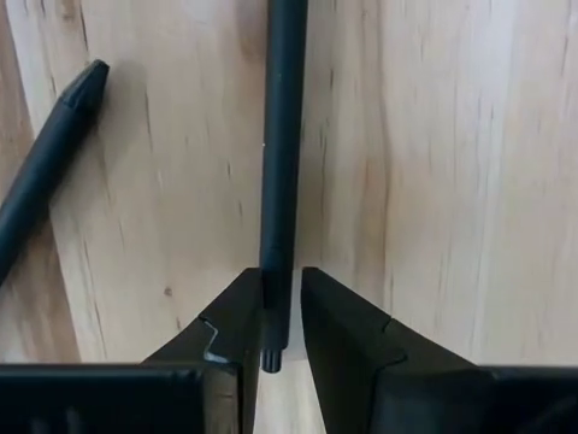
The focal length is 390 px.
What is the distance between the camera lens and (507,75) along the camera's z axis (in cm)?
11.4

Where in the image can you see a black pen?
(279, 144)

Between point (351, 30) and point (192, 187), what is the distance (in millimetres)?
60

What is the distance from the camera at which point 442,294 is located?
0.425ft

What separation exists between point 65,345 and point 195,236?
0.054m

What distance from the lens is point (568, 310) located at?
13.8cm

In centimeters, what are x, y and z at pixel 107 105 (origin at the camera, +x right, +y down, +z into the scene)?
(-4.8, -3.0, 9.9)

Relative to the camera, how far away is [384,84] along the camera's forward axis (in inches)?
4.31

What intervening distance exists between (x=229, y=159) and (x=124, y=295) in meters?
0.052

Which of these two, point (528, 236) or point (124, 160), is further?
point (528, 236)

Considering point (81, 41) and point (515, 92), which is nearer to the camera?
point (81, 41)

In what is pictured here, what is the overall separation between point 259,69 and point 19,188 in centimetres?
7.1

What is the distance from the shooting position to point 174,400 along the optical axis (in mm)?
33

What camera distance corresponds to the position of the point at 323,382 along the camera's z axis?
0.280 ft

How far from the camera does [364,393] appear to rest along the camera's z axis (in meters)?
0.065

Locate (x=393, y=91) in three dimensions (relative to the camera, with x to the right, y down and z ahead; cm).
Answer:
(2.8, -3.5, 11.0)

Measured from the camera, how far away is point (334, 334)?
0.250 ft
